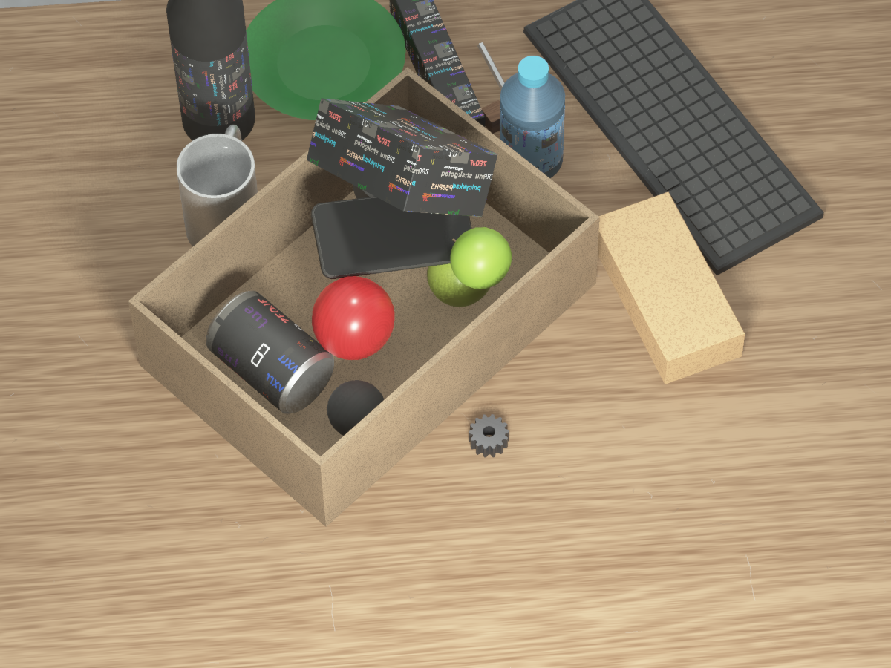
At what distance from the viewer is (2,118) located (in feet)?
10.714

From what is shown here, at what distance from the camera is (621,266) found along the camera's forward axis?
310.8cm

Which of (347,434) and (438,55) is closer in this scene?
(347,434)

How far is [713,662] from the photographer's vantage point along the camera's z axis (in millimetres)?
2933

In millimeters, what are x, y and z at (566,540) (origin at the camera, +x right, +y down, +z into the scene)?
(115, 197, 3001)

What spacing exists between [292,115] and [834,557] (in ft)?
2.383

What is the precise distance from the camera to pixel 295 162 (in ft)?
10.127

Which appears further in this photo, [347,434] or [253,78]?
[253,78]

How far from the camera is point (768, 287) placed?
314.7cm

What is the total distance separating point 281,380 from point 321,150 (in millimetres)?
229

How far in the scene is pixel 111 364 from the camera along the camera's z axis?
10.200 feet

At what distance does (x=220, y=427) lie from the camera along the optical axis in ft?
10.006

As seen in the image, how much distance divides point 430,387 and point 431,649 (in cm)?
24.9

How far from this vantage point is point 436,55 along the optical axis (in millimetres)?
3242

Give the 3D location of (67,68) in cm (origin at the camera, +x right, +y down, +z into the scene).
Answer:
(-39.5, -27.7, 329.8)

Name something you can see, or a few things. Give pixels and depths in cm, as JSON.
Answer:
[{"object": "box", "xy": [668, 289], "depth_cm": 309.4}]

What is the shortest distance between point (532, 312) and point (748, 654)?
398mm
